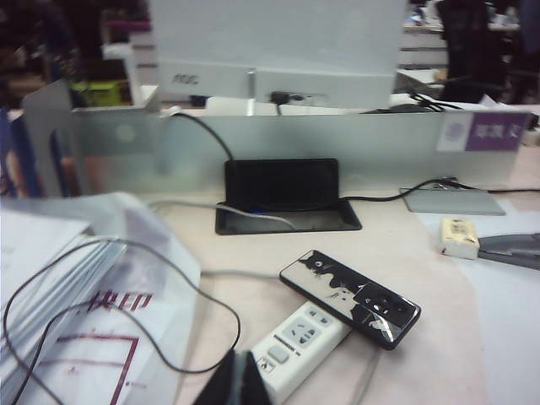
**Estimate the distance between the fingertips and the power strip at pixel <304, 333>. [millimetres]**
365 mm

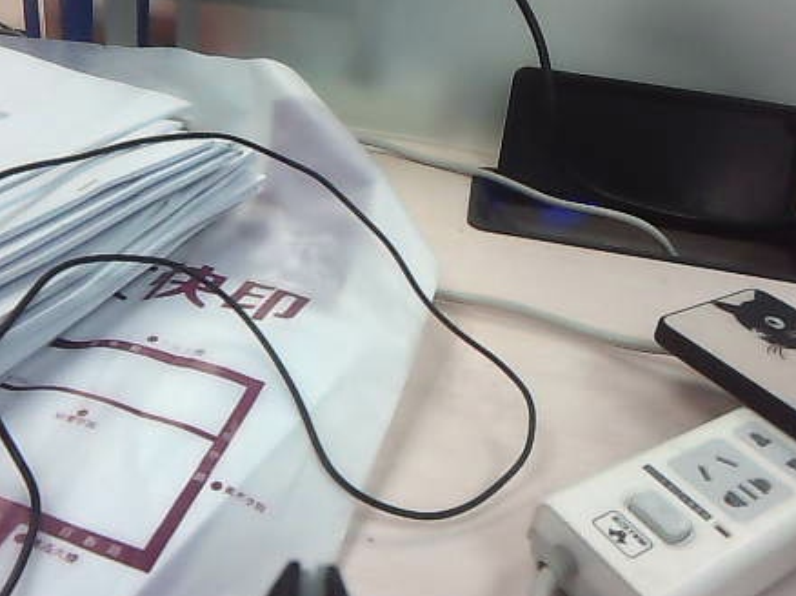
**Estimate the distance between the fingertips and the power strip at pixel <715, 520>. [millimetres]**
239 mm

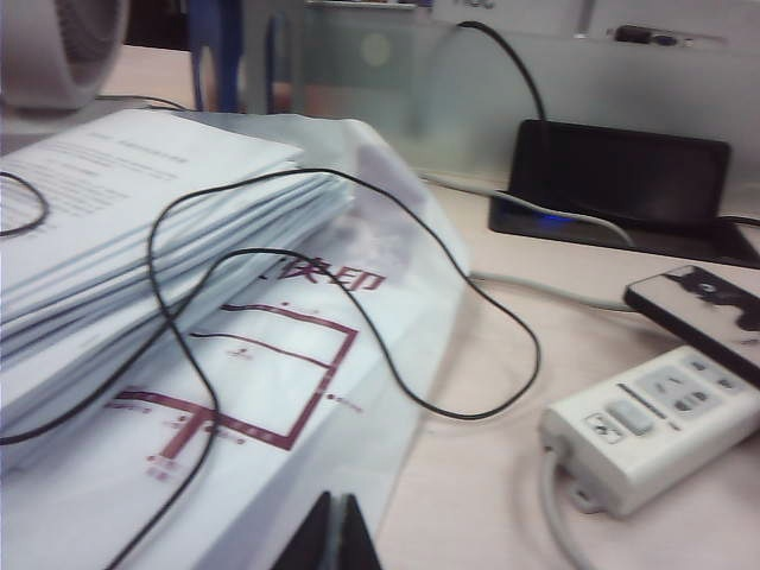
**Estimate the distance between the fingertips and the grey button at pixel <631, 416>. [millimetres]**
227 mm

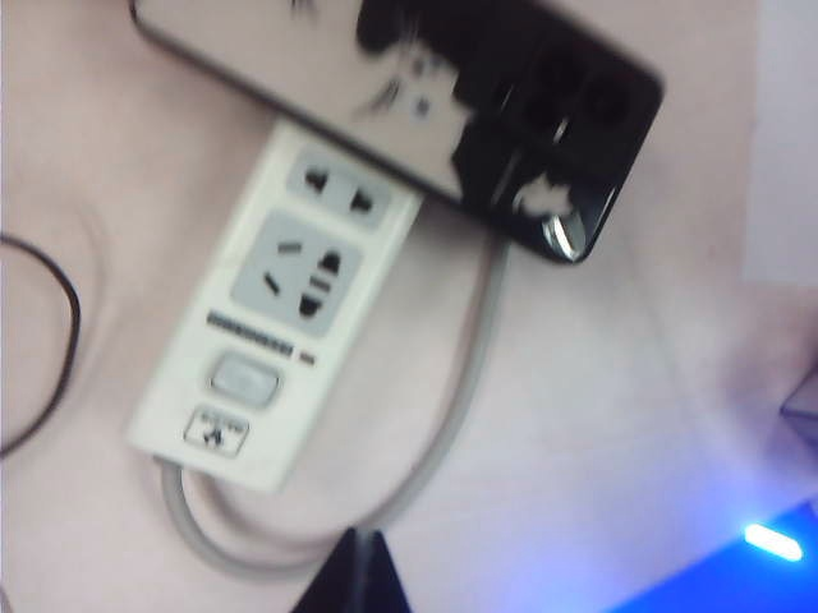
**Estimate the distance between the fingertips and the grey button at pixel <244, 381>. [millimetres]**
111 mm

